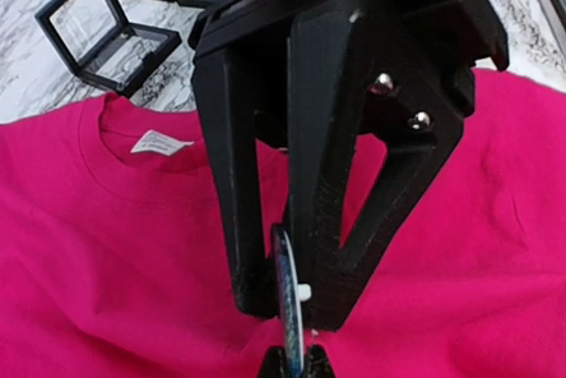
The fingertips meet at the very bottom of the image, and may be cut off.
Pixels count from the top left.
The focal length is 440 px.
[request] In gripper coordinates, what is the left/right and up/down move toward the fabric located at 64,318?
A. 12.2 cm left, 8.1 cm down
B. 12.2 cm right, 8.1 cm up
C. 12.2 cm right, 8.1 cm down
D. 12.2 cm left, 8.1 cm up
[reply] A
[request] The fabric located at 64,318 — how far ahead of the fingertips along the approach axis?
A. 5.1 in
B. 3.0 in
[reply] B
